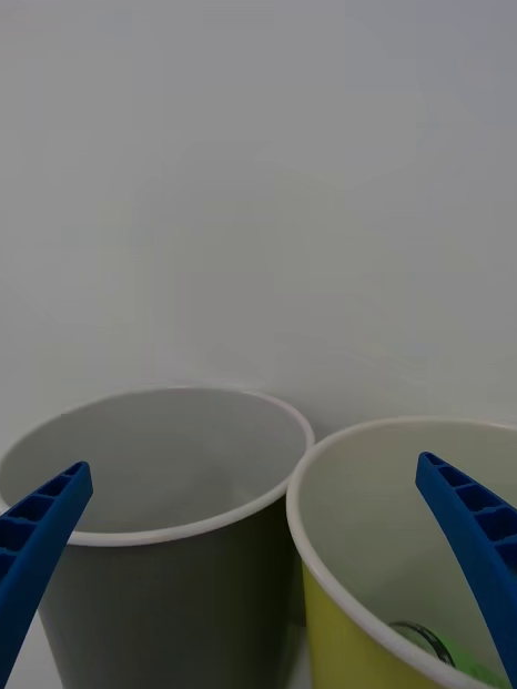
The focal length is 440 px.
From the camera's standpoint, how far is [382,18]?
0.849ft

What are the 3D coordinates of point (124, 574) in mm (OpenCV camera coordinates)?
(-64, 110, 205)

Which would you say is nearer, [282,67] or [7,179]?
[282,67]

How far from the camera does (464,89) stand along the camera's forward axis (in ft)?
0.822

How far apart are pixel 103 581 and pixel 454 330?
24.6 cm

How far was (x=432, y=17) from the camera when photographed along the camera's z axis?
9.80 inches

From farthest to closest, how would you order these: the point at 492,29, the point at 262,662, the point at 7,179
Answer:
1. the point at 7,179
2. the point at 262,662
3. the point at 492,29

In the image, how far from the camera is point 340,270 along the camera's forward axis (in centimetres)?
29.9

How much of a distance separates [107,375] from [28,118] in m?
0.242

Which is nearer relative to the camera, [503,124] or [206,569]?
[206,569]

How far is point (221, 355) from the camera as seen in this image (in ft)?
1.160

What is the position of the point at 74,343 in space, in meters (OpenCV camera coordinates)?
(-0.180, -0.001, 0.423)

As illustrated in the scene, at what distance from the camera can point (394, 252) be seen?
28.3 centimetres

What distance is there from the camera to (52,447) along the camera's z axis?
31.9cm

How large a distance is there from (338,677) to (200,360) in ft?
0.783

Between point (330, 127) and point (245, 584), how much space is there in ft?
0.917

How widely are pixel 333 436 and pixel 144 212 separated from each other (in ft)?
0.766

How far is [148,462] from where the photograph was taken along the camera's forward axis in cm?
35.8

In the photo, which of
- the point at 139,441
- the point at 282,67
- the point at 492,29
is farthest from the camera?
the point at 139,441

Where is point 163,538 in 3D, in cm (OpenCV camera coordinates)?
(-4.4, 8.9, 19.9)

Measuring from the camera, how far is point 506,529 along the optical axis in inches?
4.49

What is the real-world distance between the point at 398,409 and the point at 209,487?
0.556 feet

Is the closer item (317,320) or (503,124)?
(503,124)
